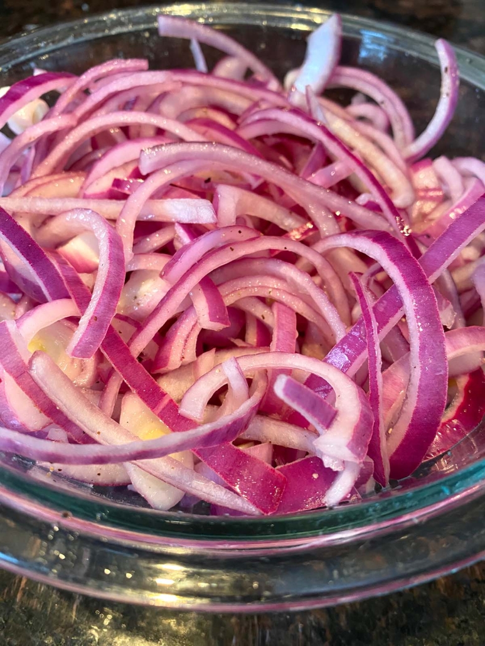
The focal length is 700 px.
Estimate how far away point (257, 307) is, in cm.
20.6
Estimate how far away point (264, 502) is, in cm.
17.0
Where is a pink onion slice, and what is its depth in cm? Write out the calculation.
Position in the image: (420, 345)
Endpoints: (386, 233), (418, 464)
Size in pixels = √((418 − 386)² + (464 − 233)²) = 233 px
Real size ≈ 6.0 cm
Depth = focal length × real size ÷ size in pixels = 700 × 6.0 ÷ 233 = 18.0 cm
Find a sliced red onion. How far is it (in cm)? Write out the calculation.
Position in the image: (114, 429)
Endpoints: (0, 429), (238, 433)
Size in pixels = √((238 − 0)² + (433 − 429)²) = 238 px
Real size ≈ 5.8 cm
Depth = focal length × real size ÷ size in pixels = 700 × 5.8 ÷ 238 = 17.1 cm
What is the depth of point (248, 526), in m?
0.167
